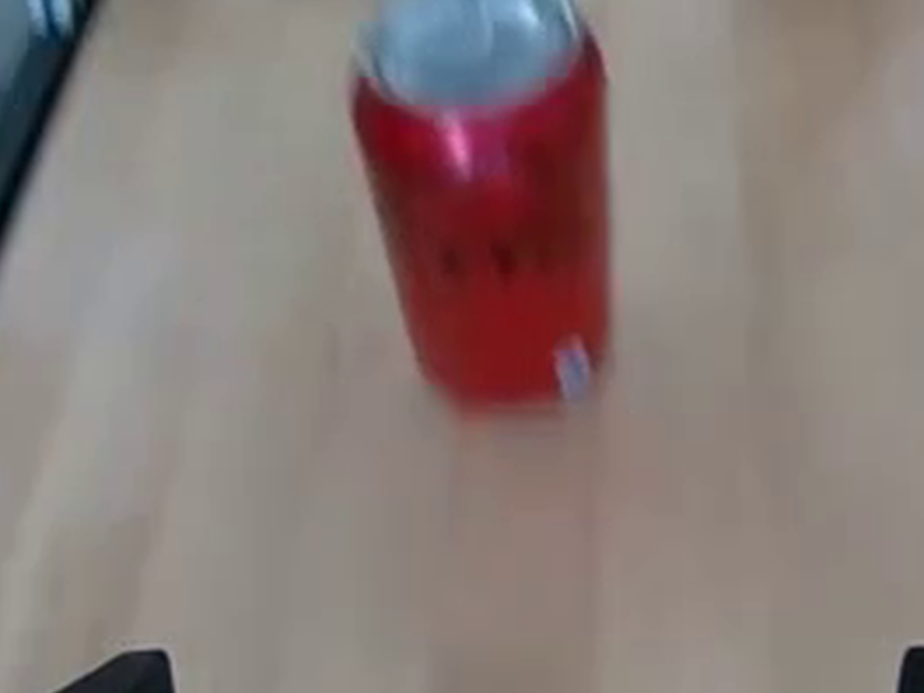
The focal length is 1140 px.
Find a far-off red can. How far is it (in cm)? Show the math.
Position in the image: (477, 61)
Edges: (371, 181), (602, 173)
Size in the image = √((602 − 371)² + (181 − 173)²) = 231 px
Real size ≈ 5.9 cm
Distance from the camera = focal length × real size / size in the image = 1140 × 5.9 / 231 = 29.1 cm
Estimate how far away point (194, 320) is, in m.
0.41
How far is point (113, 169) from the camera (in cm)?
46.0
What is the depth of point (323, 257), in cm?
41.3
